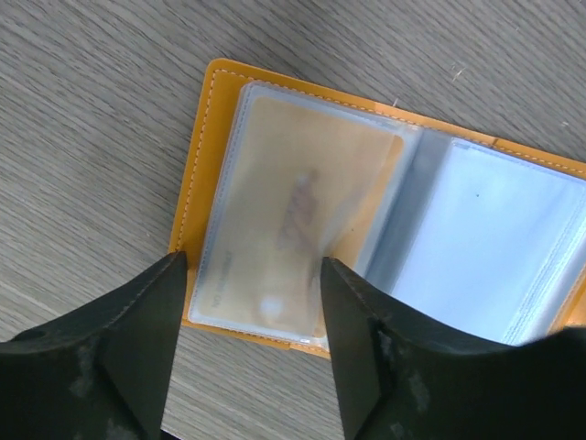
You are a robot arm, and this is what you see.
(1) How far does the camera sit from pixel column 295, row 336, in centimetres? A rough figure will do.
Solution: 16 cm
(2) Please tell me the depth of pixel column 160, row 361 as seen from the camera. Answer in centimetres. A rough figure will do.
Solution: 11 cm
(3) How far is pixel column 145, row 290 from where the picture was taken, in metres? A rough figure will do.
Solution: 0.10 m
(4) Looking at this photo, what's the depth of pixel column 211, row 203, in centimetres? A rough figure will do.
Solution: 14 cm
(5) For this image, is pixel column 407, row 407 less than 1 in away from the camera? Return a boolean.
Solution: false
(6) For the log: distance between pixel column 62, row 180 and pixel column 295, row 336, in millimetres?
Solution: 110 mm
